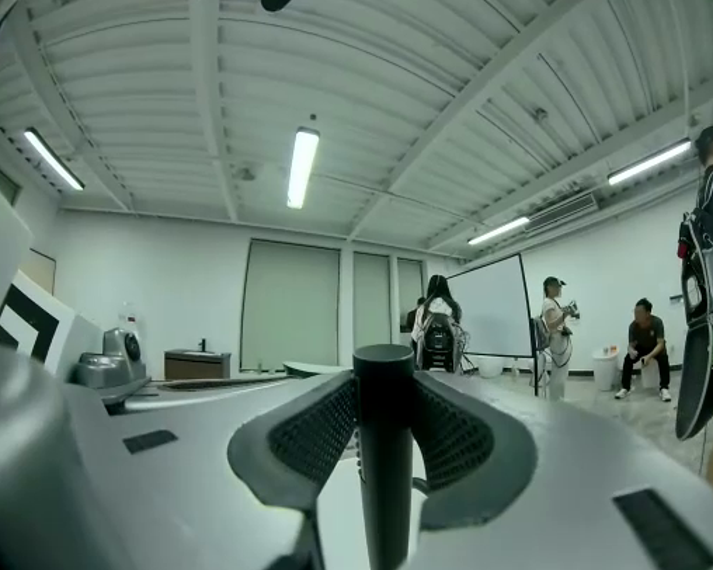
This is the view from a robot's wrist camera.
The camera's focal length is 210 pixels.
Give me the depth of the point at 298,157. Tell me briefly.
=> The depth of the point at 298,157 is 2.18 m.
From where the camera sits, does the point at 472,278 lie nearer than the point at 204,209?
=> yes
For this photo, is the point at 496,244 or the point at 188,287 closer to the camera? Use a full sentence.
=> Between the point at 496,244 and the point at 188,287, the one closer to the camera is the point at 188,287.
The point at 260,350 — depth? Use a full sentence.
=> The z-distance from the camera to the point at 260,350 is 3.94 m.
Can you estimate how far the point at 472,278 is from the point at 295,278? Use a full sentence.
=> The point at 295,278 and the point at 472,278 sit about 3.32 m from each other.
